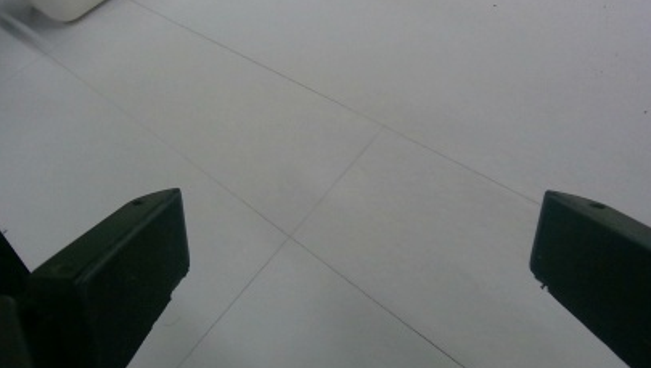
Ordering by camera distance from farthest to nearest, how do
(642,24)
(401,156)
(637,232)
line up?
1. (642,24)
2. (401,156)
3. (637,232)

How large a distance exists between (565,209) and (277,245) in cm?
14.5

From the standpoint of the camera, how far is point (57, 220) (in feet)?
0.733

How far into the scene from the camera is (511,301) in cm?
16.4

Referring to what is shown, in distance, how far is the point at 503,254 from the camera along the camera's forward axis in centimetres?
17.5

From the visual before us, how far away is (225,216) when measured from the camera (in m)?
0.209

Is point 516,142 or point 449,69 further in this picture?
point 449,69

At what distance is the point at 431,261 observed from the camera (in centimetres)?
17.9

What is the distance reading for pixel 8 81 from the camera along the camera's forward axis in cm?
30.3

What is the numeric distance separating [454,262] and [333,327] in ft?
0.225

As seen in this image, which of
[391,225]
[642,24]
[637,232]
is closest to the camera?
[637,232]

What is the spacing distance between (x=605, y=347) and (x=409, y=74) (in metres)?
0.186

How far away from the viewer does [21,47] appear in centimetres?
32.6

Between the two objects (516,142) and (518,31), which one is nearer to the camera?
(516,142)

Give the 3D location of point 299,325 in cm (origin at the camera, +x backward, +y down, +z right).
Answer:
(-17.3, 7.0, -1.3)

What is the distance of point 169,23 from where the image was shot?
31.4 centimetres

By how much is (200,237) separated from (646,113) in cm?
27.2

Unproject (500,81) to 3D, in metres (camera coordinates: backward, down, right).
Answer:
(-0.230, -0.068, 0.116)

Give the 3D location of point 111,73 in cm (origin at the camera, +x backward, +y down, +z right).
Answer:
(-29.0, -9.3, -17.9)

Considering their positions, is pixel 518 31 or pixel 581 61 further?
pixel 518 31

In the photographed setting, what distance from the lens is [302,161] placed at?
0.220m

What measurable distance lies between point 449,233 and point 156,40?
0.287 m

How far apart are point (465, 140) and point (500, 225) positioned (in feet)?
0.185
